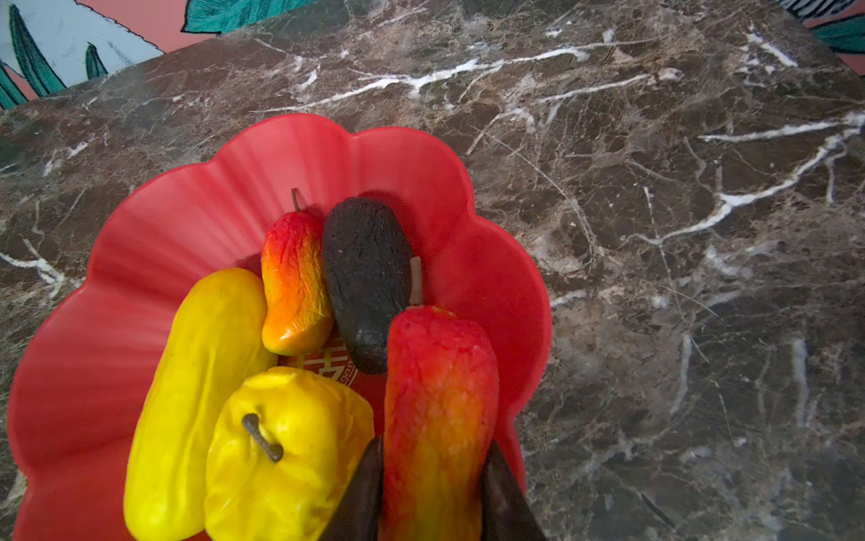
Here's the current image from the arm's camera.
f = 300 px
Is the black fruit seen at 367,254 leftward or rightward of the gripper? From what I can see, left.
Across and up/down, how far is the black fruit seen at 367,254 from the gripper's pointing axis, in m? The in-plane displacement from the gripper axis to the black fruit seen at 367,254 amounts to 0.029 m left and 0.030 m up.
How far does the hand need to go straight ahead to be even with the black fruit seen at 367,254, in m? Close to 0.078 m.
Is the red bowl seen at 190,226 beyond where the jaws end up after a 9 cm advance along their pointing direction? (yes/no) yes
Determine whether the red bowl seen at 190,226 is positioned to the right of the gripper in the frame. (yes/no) no
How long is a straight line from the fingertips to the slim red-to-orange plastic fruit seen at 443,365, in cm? Around 3.5 cm to the slim red-to-orange plastic fruit seen at 443,365.
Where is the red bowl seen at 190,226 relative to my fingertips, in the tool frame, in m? The TCP reaches the red bowl seen at 190,226 after a tool-frame translation of 0.144 m left, 0.031 m up and 0.119 m forward.
